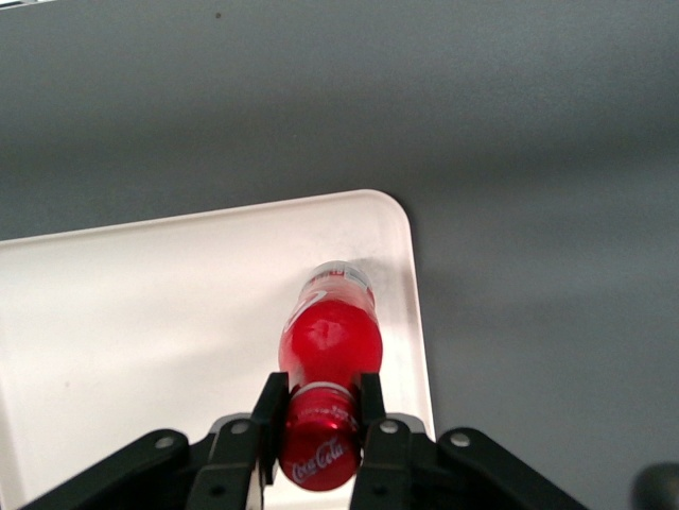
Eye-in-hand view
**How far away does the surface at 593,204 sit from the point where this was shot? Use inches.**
approximately 12.7 in

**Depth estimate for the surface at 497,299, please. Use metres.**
approximately 0.332 m

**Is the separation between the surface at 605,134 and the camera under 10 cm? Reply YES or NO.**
NO

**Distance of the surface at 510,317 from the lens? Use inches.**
approximately 13.1 in

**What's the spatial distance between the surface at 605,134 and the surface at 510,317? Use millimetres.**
approximately 162 mm

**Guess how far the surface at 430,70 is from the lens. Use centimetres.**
approximately 31.6 cm

